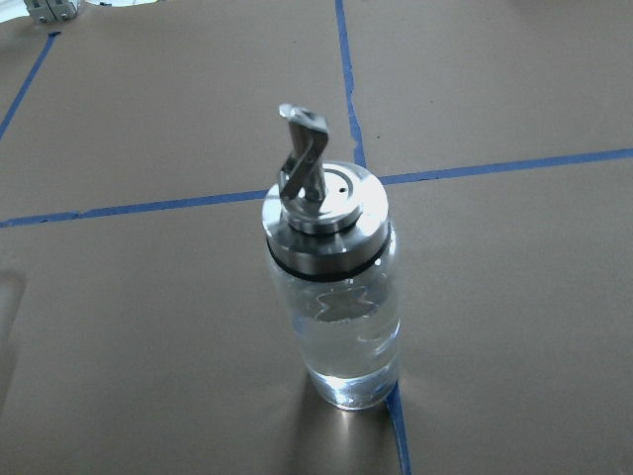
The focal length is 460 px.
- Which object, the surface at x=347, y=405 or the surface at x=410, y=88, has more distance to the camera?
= surface at x=410, y=88
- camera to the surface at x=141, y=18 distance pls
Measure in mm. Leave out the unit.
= 643
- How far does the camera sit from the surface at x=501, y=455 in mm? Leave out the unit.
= 271
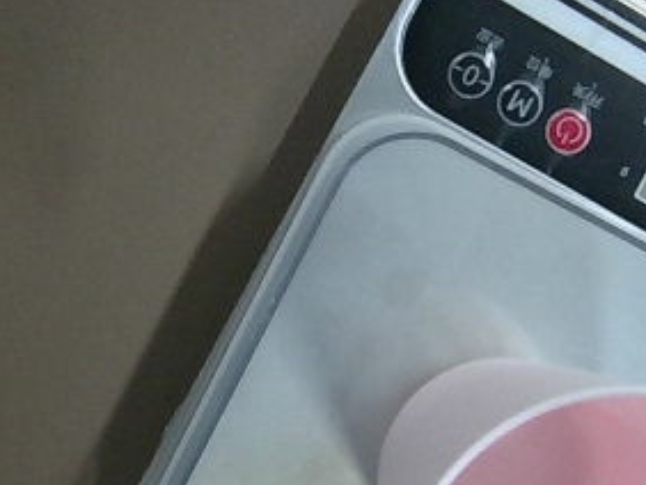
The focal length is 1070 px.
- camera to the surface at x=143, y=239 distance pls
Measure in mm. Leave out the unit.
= 280
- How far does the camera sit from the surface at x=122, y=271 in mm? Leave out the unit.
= 281
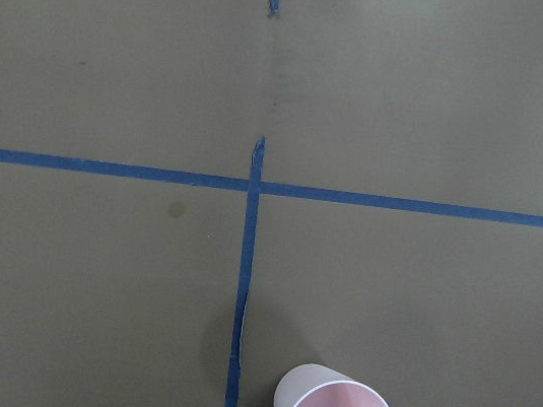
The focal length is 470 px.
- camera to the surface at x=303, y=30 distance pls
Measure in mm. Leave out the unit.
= 401
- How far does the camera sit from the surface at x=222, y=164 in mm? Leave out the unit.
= 380
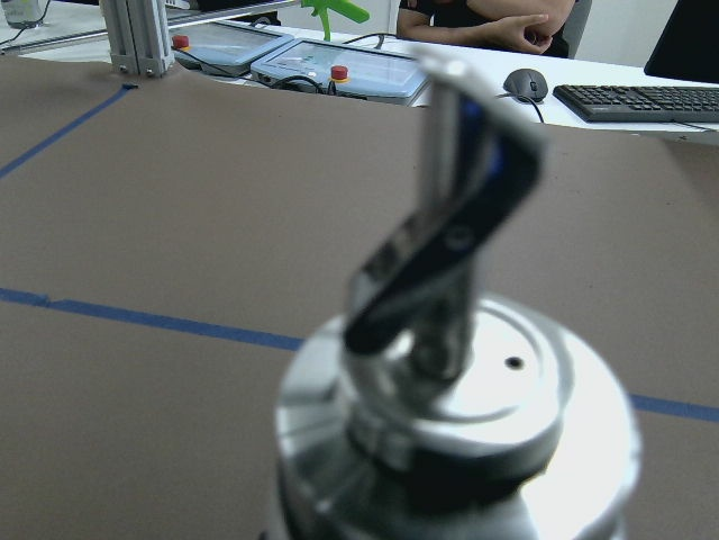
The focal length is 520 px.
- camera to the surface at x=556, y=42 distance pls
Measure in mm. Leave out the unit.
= 1445
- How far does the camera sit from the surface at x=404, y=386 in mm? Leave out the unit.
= 142
